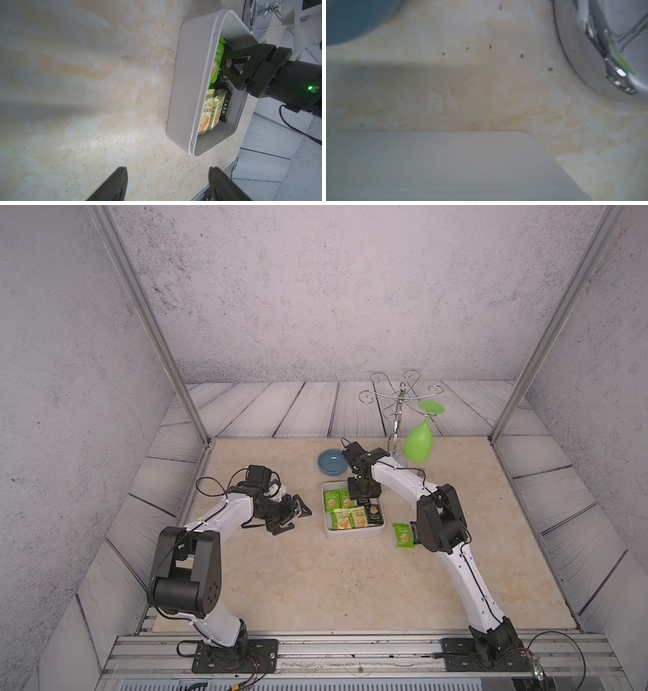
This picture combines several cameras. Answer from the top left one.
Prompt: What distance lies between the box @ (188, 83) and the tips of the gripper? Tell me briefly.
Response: Estimated at 9.9 centimetres.

